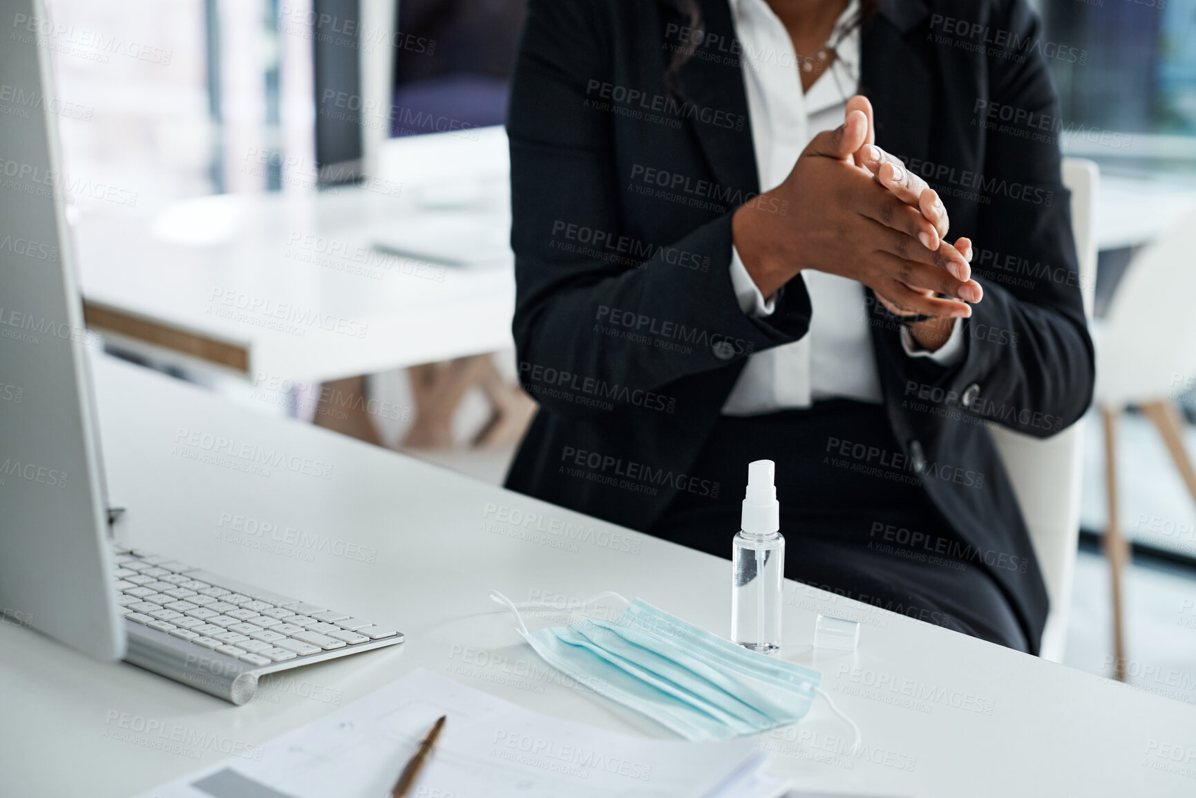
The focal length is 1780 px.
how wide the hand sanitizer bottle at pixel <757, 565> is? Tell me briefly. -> Just about 1.1 inches.
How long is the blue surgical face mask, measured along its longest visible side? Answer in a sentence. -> My estimate is 6.9 inches.
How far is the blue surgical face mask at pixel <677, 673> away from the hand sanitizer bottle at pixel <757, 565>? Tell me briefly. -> 2.9 inches
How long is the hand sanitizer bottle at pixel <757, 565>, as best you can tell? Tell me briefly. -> About 4.0 inches.
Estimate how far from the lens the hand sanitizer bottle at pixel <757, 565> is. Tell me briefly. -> Approximately 37.4 inches.
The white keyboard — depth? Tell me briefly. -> Around 38.4 inches.
